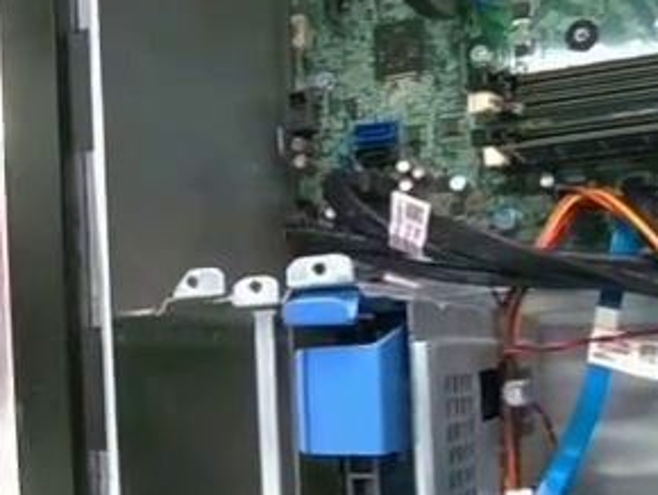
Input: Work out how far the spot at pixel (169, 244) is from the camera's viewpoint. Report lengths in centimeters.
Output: around 27.3 cm
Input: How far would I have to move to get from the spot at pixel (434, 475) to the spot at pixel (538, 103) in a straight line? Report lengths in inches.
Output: around 6.7 in
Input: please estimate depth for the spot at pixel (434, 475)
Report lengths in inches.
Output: around 8.5 in
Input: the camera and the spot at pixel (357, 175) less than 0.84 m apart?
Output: yes
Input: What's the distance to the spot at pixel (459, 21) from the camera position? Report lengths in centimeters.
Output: around 36.1 cm
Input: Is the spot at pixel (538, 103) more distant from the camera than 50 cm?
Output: no
